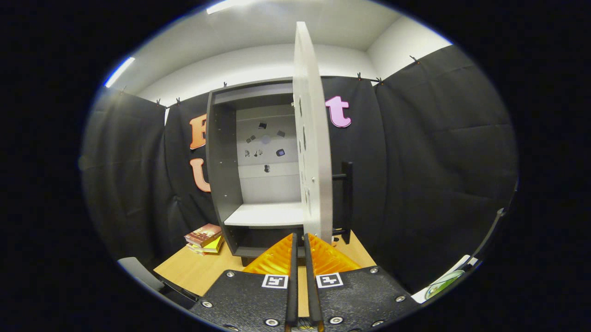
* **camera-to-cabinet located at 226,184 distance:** 63.3 cm
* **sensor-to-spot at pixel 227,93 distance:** 51.0 cm
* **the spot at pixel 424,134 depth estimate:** 69.3 cm
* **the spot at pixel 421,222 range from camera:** 71.5 cm
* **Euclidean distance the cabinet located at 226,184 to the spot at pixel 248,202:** 23.2 cm
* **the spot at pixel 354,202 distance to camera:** 100.8 cm
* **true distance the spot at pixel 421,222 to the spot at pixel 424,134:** 67.0 cm
